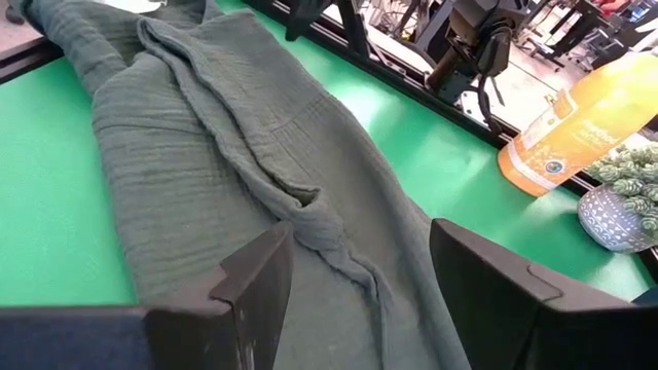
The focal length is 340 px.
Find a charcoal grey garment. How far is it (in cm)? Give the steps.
Position in the image: (239, 152)
Edges: (119, 235), (367, 135)
Apparent span = sqrt((367 - 119)^2 + (235 - 135)^2) = 267 px
True span: about 19.8 cm
Depth = focal length * true span / apparent span = 340 * 19.8 / 267 = 25.2 cm
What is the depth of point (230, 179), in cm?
23.1
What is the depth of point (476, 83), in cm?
47.9
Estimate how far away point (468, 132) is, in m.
0.499
